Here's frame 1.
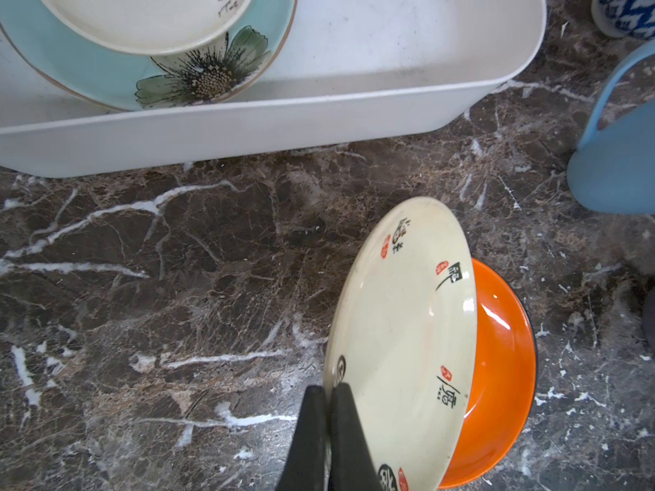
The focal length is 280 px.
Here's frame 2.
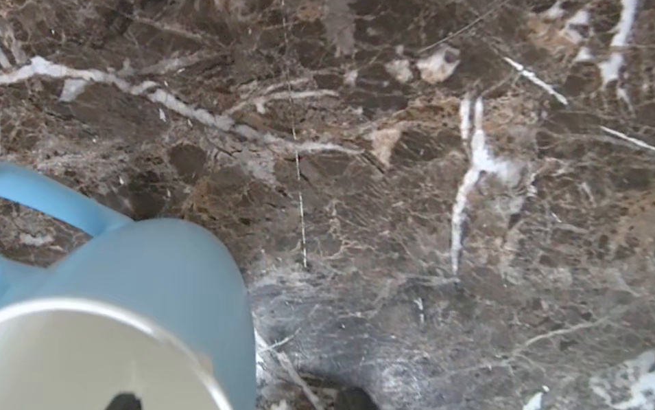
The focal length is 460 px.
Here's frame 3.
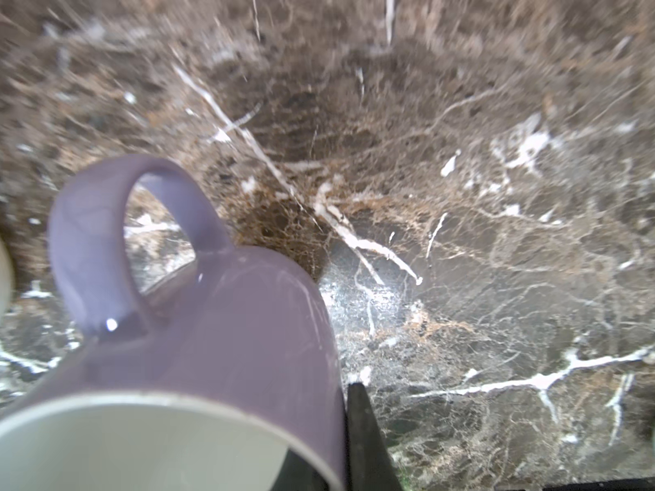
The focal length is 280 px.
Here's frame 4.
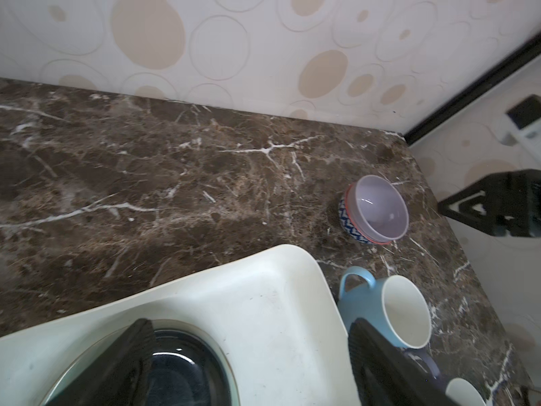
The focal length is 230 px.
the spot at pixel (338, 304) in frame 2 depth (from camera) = 0.217 m
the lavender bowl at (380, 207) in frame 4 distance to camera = 0.467 m
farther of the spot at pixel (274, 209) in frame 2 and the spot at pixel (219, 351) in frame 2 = the spot at pixel (274, 209) in frame 2
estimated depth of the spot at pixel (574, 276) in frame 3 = 0.176 m
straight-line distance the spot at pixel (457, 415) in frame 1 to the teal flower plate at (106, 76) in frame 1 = 0.311 m
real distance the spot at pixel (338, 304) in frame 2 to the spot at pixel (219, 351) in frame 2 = 0.109 m
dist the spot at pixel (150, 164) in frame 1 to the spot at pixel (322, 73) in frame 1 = 0.145 m
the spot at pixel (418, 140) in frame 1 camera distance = 0.233 m
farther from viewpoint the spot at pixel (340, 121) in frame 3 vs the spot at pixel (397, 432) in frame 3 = the spot at pixel (397, 432) in frame 3
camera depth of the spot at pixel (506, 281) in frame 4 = 0.612 m
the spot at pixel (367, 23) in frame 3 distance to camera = 0.134 m
